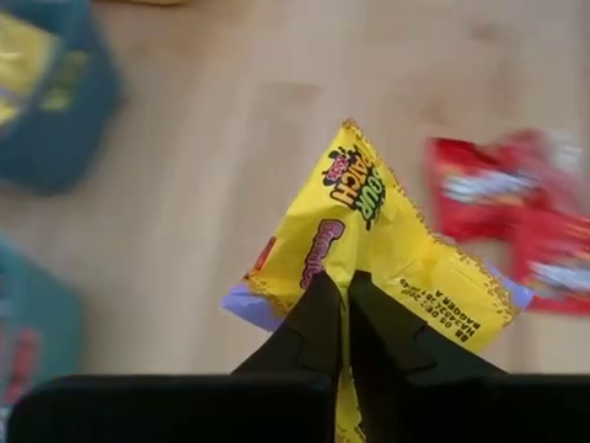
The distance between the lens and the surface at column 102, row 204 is 0.288 metres.
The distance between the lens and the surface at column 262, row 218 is 0.272 metres.
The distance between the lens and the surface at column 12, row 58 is 0.265 metres.
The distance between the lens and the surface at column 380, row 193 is 0.110 metres.
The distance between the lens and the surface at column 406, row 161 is 0.276 metres.
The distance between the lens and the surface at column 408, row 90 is 0.298 metres.
